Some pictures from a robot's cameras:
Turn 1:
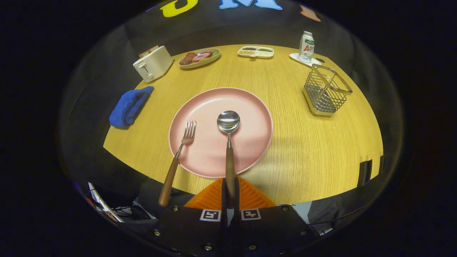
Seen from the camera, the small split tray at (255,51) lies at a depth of 14.9 inches.
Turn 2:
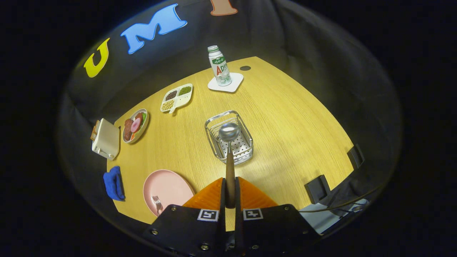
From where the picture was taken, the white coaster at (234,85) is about 16.6 inches away.
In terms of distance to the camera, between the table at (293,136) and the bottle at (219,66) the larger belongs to the bottle.
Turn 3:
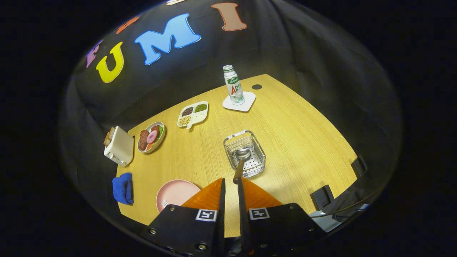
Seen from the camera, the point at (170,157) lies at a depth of 15.8 inches.
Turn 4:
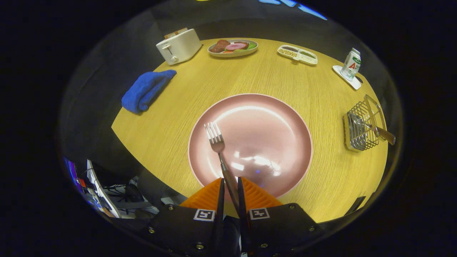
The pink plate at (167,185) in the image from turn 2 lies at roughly 10.3 inches from the camera.
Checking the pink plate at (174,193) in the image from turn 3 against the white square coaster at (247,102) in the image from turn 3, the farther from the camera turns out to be the white square coaster.
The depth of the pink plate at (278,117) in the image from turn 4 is 7.8 inches.
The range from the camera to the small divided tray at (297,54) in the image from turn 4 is 11.2 inches.
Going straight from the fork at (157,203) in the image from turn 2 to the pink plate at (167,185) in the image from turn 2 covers 3.6 inches.
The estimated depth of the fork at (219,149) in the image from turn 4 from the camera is 7.6 inches.
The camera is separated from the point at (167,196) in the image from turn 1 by 4.7 inches.
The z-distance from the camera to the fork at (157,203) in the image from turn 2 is 9.1 inches.
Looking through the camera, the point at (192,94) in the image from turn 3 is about 26.6 inches away.
